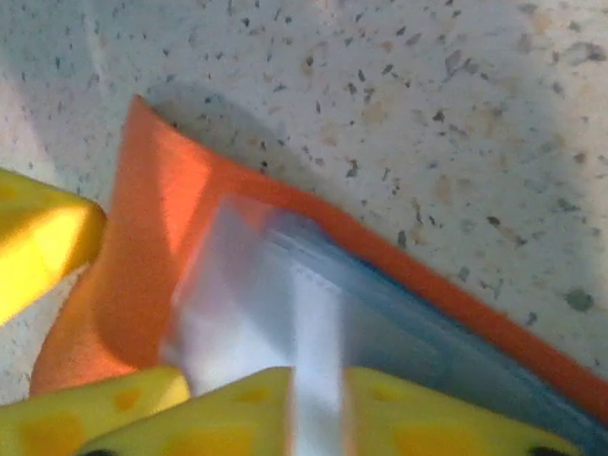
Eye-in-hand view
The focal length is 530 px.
Q1. The pale plastic pocket at (x=232, y=280) is less than 8 centimetres from camera, true? Answer yes or no.
A1. No.

Q2. camera to the spot at pixel (x=316, y=346) distance pls
Report lengths in cm. Roughly is fine. Leave out the unit.
A2. 10

